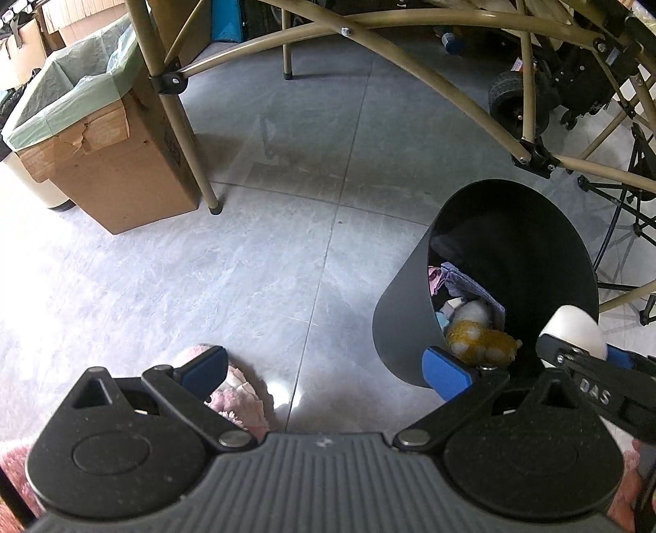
- depth at the point at x=82, y=253: 19.9 inches
- black bin pixel: x=414, y=324
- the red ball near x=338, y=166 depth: not in the image
